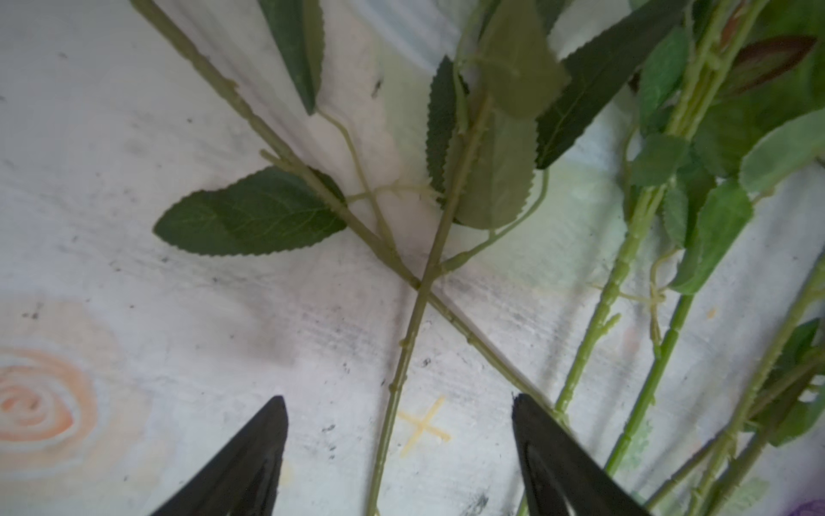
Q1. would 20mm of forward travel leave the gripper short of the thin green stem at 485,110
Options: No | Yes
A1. Yes

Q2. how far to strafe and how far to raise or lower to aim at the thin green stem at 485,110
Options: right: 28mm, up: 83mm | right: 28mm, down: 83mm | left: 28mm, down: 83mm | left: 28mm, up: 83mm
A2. right: 28mm, up: 83mm

